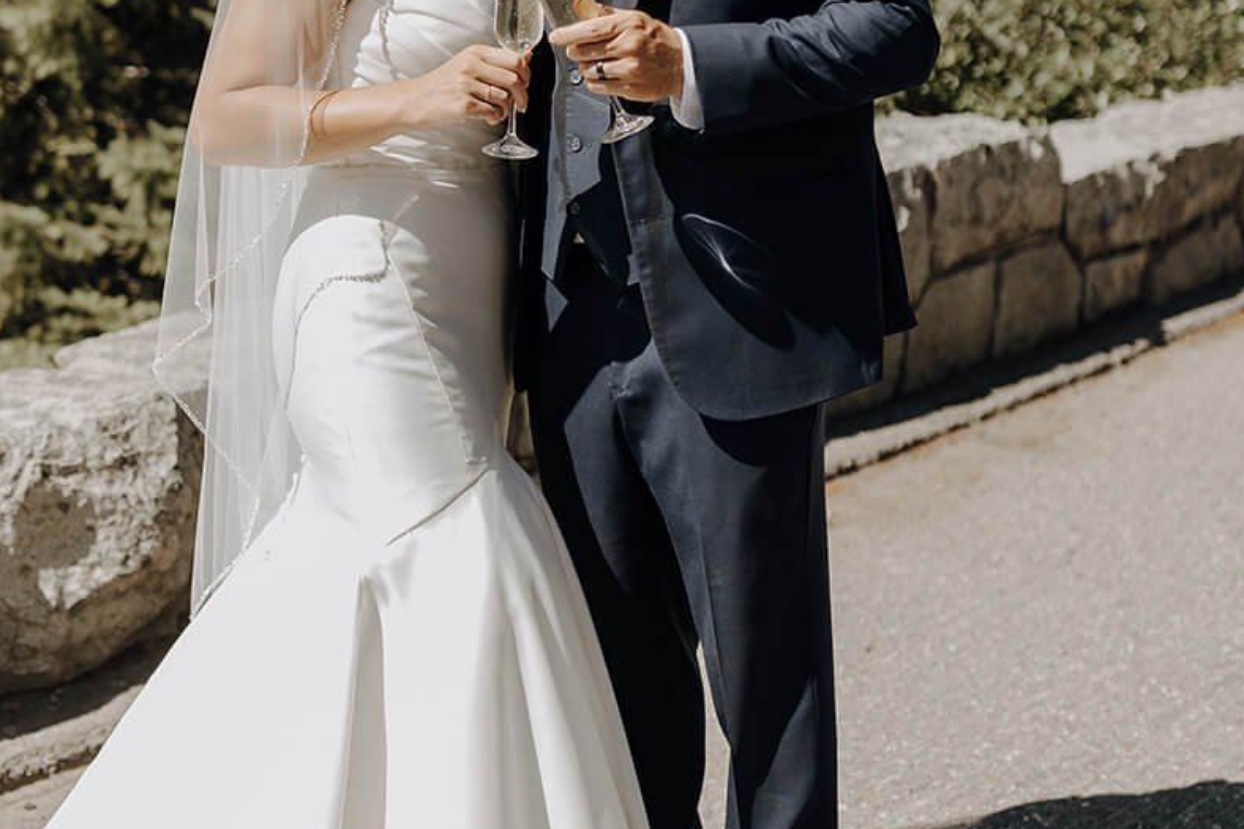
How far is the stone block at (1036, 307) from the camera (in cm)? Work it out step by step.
Edges: (1038, 244), (1037, 350)
True size ≈ 33.4 cm
Apparent size = √((1038 - 1037)² + (350 - 244)²) = 106 px
Focal length ≈ 2250 px
Depth = focal length · true size / apparent size = 2250 · 33.4 / 106 = 709.0 cm
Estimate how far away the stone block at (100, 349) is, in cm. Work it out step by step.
Edges: (53, 365), (158, 333)
True size ≈ 23.8 cm
Apparent size = √((158 - 53)² + (365 - 333)²) = 110 px
Depth = focal length · true size / apparent size = 2250 · 23.8 / 110 = 486.8 cm
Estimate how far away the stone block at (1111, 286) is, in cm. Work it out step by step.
Edges: (1147, 250), (1085, 322)
True size ≈ 31.8 cm
Apparent size = √((1147 - 1085)² + (322 - 250)²) = 95 px
Depth = focal length · true size / apparent size = 2250 · 31.8 / 95 = 753.2 cm
